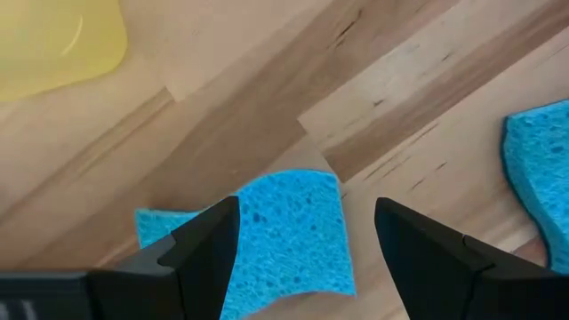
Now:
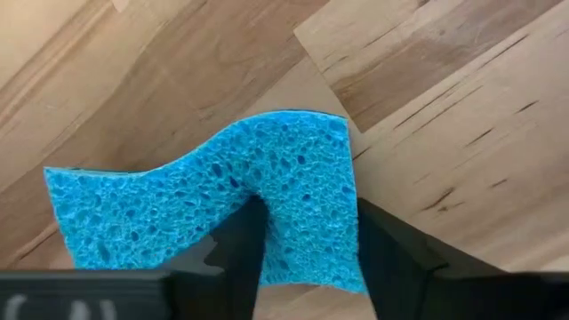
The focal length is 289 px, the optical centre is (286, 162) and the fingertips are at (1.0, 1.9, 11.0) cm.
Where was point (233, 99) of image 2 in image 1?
[256, 161]
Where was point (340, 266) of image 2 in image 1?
[338, 275]
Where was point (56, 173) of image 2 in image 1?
[142, 213]
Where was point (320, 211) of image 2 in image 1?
[323, 237]
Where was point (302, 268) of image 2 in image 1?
[311, 279]
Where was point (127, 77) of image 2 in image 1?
[179, 146]
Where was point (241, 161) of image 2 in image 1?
[266, 202]
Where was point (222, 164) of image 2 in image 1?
[251, 203]
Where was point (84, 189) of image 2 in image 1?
[158, 224]
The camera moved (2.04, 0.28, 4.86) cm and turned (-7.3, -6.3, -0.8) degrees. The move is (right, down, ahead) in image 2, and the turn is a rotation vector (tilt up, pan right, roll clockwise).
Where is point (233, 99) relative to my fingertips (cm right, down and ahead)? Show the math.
Same point in image 1: (256, 161)
Lens distortion: small
With the camera's turn undone = (256, 161) rotated by (7.3, 6.3, 0.8) degrees = (288, 124)
Parallax in x = 288 - 233 = 55 px
Pixels from centre = 288 - 286 = 2 px
Depth = (focal length · move right - pixels from centre · move ahead) / parallax = (289 · 2.04 - 2 · 4.86) / 55 = (589.56 - 9.72) / 55 = 579.84 / 55 = 10.5 cm
Right of the camera = (x - centre x) · depth / focal length = (233 - 286) · 10.5 / 289 = -1.9 cm
Down from the camera = (y - centre y) · depth / focal length = (99 - 162) · 10.5 / 289 = -2.3 cm
From the fingertips = (right, down, depth) - fingertips = (-1.9, -2.3, 10.5) - (1.0, 1.9, 11.0) = (-2.9, -4.2, -0.5) cm
If I closed now, would that point be between the fingertips? no
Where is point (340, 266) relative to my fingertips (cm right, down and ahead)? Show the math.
Same point in image 1: (338, 275)
Lens distortion: small
With the camera's turn undone = (338, 275) rotated by (7.3, 6.3, 0.8) degrees = (367, 238)
Parallax in y = 238 - 266 = -28 px
Pixels from centre = 238 - 162 = 76 px
Depth = (focal length · move down - pixels from centre · move ahead) / parallax = (289 · 0.28 - 76 · 4.86) / (-28) = (80.92 - 369.36) / (-28) = -288.44 / (-28) = 10.3 cm
Right of the camera = (x - centre x) · depth / focal length = (340 - 286) · 10.3 / 289 = 1.9 cm
Down from the camera = (y - centre y) · depth / focal length = (266 - 162) · 10.3 / 289 = 3.7 cm
From the fingertips = (right, down, depth) - fingertips = (1.9, 3.7, 10.3) - (1.0, 1.9, 11.0) = (0.9, 1.8, -0.7) cm
If I closed now, would that point be between the fingertips? maybe
